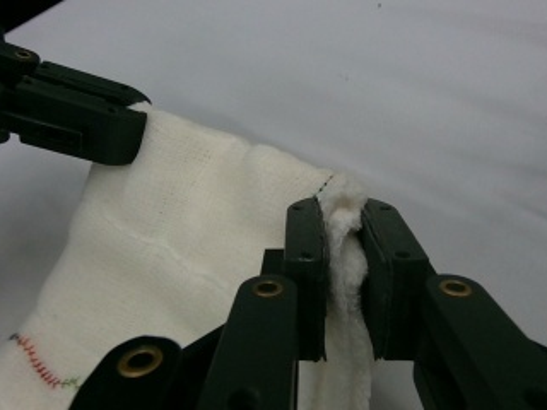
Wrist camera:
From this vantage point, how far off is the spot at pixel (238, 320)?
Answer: 5.9cm
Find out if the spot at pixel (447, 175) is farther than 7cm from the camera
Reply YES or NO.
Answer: YES
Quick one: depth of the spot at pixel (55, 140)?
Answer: 12.8cm
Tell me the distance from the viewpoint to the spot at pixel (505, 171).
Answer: 15.5cm
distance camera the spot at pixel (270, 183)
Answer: 10.3cm
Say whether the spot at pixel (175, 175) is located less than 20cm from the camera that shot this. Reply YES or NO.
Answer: YES
